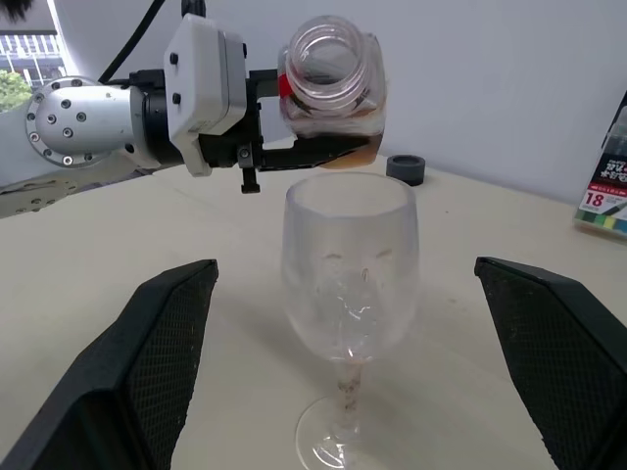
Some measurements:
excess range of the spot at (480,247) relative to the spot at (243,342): 0.13 m
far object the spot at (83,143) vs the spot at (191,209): the spot at (191,209)
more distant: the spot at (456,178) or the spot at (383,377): the spot at (456,178)
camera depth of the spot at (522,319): 0.08 m
